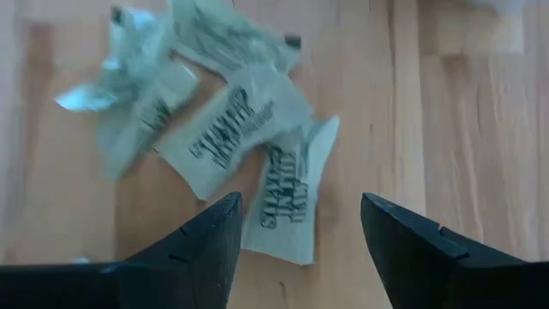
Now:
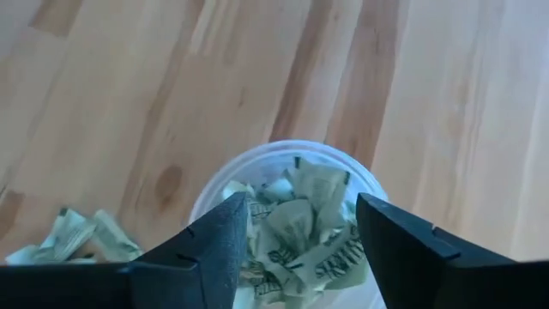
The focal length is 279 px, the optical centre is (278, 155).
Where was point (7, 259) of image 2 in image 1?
[61, 104]
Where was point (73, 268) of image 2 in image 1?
on the gripper
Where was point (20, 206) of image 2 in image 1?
[55, 42]
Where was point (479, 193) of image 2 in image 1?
out of view
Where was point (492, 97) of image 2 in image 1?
out of view
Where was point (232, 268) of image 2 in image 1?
on the gripper
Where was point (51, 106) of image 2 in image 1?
out of view
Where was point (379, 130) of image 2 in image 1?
out of view
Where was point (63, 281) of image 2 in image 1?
on the gripper
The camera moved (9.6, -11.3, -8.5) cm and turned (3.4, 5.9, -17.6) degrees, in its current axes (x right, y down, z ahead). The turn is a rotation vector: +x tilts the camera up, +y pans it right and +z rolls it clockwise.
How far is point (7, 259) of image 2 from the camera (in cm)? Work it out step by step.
Match in image 1: (61, 104)
Lens distortion: small
With the camera's turn undone = (61, 104) rotated by (-3.4, -5.9, 17.6) degrees = (41, 45)
Disparity in y = 45 − 259 = -214 px
Pixels from centre = 45 − 155 = -110 px
Depth = (focal length × move down − pixels from centre × move ahead) / disparity = (279 × (-11.3) − (-110) × (-8.5)) / (-214) = (-3152.7 − 935) / (-214) = -4087.7 / (-214) = 19.1 cm
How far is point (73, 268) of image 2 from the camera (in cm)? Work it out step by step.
Match in image 1: it moves with the camera, so can't triangulate
Depth ≈ 3.5 cm
